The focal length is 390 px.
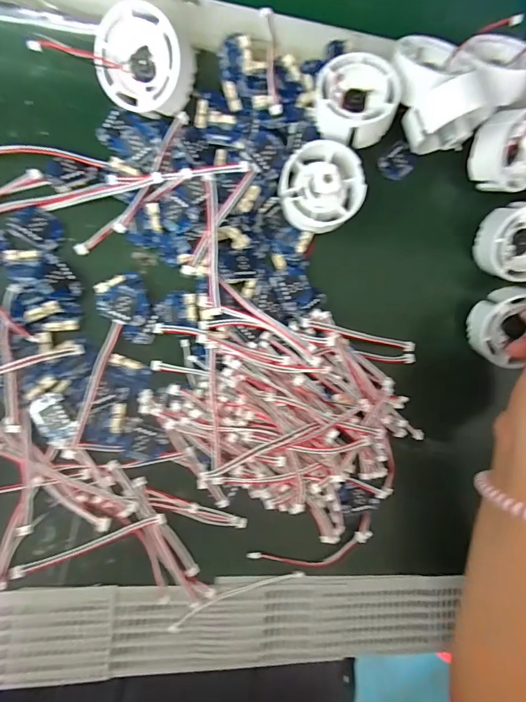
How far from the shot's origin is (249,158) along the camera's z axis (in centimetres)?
25.1

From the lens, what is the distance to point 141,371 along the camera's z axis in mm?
247

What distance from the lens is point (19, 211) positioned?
9.46 inches

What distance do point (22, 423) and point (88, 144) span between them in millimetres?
193

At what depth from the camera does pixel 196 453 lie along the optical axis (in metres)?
0.250

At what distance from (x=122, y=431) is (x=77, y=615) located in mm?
112

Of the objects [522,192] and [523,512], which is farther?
[522,192]

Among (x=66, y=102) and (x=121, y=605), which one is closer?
(x=121, y=605)

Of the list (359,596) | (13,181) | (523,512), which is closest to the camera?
(523,512)

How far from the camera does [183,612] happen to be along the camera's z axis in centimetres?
24.2

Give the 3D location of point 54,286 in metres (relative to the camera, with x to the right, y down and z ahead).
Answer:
(-0.127, -0.039, 0.237)

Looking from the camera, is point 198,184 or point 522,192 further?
point 522,192

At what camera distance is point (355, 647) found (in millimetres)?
263

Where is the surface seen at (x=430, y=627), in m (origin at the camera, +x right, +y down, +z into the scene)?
(0.119, 0.196, 0.274)

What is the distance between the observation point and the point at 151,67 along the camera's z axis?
238 millimetres

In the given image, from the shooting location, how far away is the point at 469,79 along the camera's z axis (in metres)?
0.253

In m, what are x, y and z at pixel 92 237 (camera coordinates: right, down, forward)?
(-0.109, -0.073, 0.248)

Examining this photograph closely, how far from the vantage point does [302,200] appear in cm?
26.0

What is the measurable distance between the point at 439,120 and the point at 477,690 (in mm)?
373

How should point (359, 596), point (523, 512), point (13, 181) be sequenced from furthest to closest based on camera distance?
point (359, 596) → point (13, 181) → point (523, 512)

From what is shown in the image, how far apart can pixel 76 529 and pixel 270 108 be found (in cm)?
29.8

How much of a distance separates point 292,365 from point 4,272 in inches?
7.43

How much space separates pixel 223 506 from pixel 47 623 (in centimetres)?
12.1
